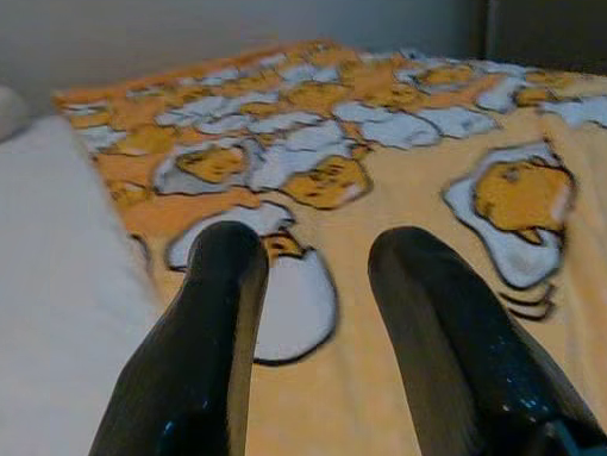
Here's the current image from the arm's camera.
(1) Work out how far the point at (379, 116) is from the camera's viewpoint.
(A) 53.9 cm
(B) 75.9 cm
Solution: B
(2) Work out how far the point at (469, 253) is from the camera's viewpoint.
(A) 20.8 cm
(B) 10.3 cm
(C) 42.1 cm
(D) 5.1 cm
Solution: C
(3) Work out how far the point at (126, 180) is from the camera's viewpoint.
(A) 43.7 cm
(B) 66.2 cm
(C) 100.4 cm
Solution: B
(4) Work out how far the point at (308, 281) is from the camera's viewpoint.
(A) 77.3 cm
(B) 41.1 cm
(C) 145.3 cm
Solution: B
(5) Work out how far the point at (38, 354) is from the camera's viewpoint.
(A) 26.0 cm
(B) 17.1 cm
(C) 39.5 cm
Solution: C
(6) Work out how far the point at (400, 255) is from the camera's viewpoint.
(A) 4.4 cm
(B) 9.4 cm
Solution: B
